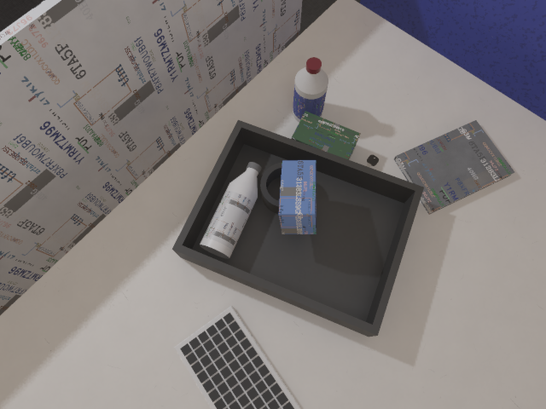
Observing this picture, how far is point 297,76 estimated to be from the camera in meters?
0.82

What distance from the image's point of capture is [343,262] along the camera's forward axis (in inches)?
32.03

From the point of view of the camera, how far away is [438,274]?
0.81 meters

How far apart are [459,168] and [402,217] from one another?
0.18m

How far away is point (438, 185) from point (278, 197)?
33.9 centimetres

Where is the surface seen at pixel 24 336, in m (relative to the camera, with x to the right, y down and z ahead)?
(-0.476, 0.252, 0.772)

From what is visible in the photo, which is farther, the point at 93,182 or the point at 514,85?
the point at 514,85

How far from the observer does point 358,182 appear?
0.85 m

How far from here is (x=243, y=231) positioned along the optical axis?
32.95 inches

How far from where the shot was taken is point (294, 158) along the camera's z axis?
2.850 feet

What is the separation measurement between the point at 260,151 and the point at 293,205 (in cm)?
23.6

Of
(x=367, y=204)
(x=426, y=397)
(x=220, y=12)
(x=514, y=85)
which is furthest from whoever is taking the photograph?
(x=514, y=85)

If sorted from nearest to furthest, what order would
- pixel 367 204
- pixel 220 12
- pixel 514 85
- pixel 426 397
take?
pixel 426 397 → pixel 367 204 → pixel 220 12 → pixel 514 85

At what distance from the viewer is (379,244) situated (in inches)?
32.53

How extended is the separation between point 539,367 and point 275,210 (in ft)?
1.89

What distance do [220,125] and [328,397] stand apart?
0.61m

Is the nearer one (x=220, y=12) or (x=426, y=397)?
(x=426, y=397)

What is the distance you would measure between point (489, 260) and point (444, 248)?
0.09m

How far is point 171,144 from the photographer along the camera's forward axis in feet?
3.78

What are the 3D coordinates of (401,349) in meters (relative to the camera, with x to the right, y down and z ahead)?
(0.242, 0.274, 0.760)

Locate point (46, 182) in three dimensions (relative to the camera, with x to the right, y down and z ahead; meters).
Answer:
(-0.482, -0.046, 0.859)

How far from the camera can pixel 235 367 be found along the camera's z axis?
2.412 feet

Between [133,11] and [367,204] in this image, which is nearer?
[133,11]
